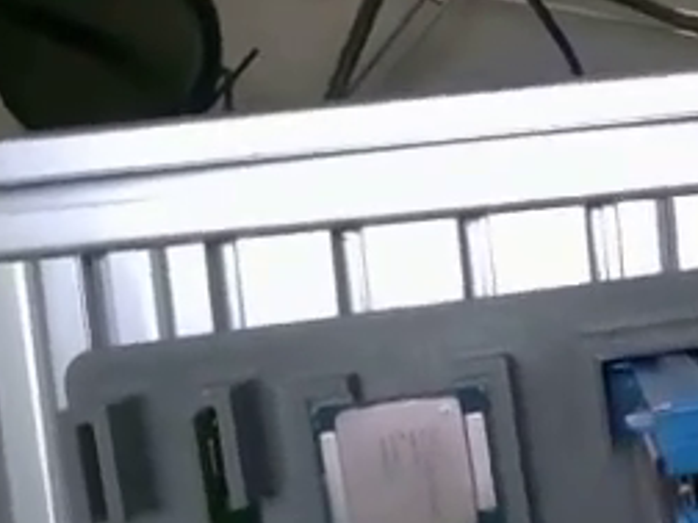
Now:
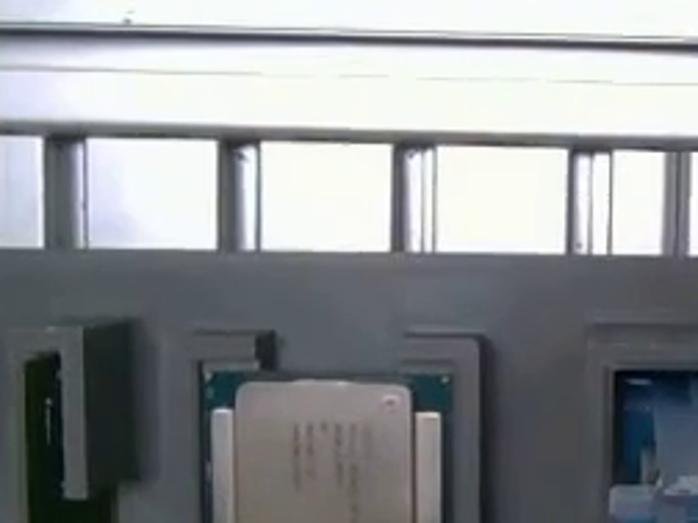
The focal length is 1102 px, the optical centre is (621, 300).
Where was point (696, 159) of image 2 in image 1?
[677, 201]
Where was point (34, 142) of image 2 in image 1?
[171, 251]
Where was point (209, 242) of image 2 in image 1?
[309, 310]
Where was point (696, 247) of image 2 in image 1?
[674, 271]
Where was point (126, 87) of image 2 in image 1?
[235, 202]
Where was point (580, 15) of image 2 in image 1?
[566, 108]
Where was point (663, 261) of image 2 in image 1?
[649, 284]
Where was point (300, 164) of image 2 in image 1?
[370, 244]
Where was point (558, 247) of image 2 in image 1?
[570, 283]
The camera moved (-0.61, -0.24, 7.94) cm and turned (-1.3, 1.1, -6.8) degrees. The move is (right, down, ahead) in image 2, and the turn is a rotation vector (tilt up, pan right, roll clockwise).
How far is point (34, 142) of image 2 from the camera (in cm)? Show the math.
Match in image 1: (171, 251)
Lens distortion: small
Corrected for the turn = (171, 251) rotated by (1.3, -1.1, 6.8) degrees = (156, 171)
Shift in x = 156 − 34 = 122 px
Pixels from centre = 156 − 621 = -465 px
Depth = (focal length × move right − pixels from centre × move ahead) / shift = (1102 × (-0.61) − (-465) × 7.94) / 122 = (-672.22 − (-3692.1)) / 122 = 3019.88 / 122 = 24.8 cm
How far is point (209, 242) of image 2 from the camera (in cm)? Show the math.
Match in image 1: (309, 310)
Lens distortion: small
Corrected for the turn = (309, 310) rotated by (1.3, -1.1, 6.8) degrees = (288, 247)
Shift in x = 288 − 209 = 79 px
Pixels from centre = 288 − 621 = -333 px
Depth = (focal length × move right − pixels from centre × move ahead) / shift = (1102 × (-0.61) − (-333) × 7.94) / 79 = (-672.22 − (-2644.02)) / 79 = 1971.8 / 79 = 25.0 cm
